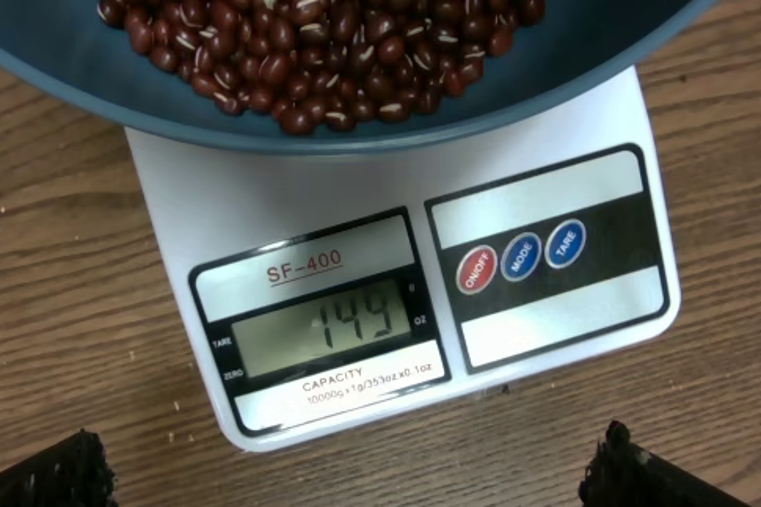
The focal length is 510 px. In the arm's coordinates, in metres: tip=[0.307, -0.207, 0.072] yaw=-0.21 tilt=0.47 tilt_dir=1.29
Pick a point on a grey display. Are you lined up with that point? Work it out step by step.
Grey display: pixel (327, 327)
Where the gripper would land: (350, 394)
Offset right in the picture ≈ -0.007 m
Offset up in the picture ≈ 0.021 m
Picture right, in the arm's axes = (cos(yaw), sin(yaw)) = (cos(-0.21), sin(-0.21)) = (0.978, -0.208)
Picture up, in the arm's axes = (-sin(yaw), cos(yaw)) = (0.208, 0.978)
Move = offset right × picture right + offset up × picture up = -0.007 × (0.978, -0.208) + 0.021 × (0.208, 0.978) = (-0.002, 0.022) m
Goal = tip + move = (0.307, -0.207) + (-0.002, 0.022) = (0.305, -0.185) m
Distance to move = √((-0.002)² + 0.022²) = 0.022 m
Lined up (within 0.02 m)? 0.022 ≥ 0.02, so no
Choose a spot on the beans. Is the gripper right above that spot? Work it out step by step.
Beans: pixel (311, 63)
Where the gripper would land: (350, 394)
Offset right in the picture ≈ -0.010 m
Offset up in the picture ≈ 0.086 m
Picture right, in the arm's axes = (cos(yaw), sin(yaw)) = (cos(-0.21), sin(-0.21)) = (0.978, -0.208)
Picture up, in the arm's axes = (-sin(yaw), cos(yaw)) = (0.208, 0.978)
Move = offset right × picture right + offset up × picture up = -0.010 × (0.978, -0.208) + 0.086 × (0.208, 0.978) = (0.008, 0.086) m
Goal = tip + move = (0.307, -0.207) + (0.008, 0.086) = (0.315, -0.121) m
Distance to move = √(0.008² + 0.086²) = 0.086 m
Lined up (within 0.02 m)? 0.086 ≥ 0.02, so no
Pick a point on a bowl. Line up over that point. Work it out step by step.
Bowl: pixel (44, 79)
Where the gripper would land: (350, 394)
Offset right in the picture ≈ -0.044 m
Offset up in the picture ≈ 0.061 m
Picture right, in the arm's axes = (cos(yaw), sin(yaw)) = (cos(-0.21), sin(-0.21)) = (0.978, -0.208)
Picture up, in the arm's axes = (-sin(yaw), cos(yaw)) = (0.208, 0.978)
Move = offset right × picture right + offset up × picture up = -0.044 × (0.978, -0.208) + 0.061 × (0.208, 0.978) = (-0.030, 0.069) m
Goal = tip + move = (0.307, -0.207) + (-0.030, 0.069) = (0.277, -0.138) m
Distance to move = √((-0.030)² + 0.069²) = 0.075 m
Lined up before the move (within 0.02 m)? 0.075 ≥ 0.02, so no
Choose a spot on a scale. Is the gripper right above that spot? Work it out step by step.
Scale: pixel (560, 339)
Where the gripper would land: (350, 394)
Offset right in the picture ≈ 0.067 m
Offset up in the picture ≈ 0.016 m
Picture right, in the arm's axes = (cos(yaw), sin(yaw)) = (cos(-0.21), sin(-0.21)) = (0.978, -0.208)
Picture up, in the arm's axes = (-sin(yaw), cos(yaw)) = (0.208, 0.978)
Move = offset right × picture right + offset up × picture up = 0.067 × (0.978, -0.208) + 0.016 × (0.208, 0.978) = (0.069, 0.002) m
Goal = tip + move = (0.307, -0.207) + (0.069, 0.002) = (0.376, -0.205) m
Distance to move = √(0.069² + 0.002²) = 0.069 m
Lined up (within 0.02 m)? 0.069 ≥ 0.02, so no
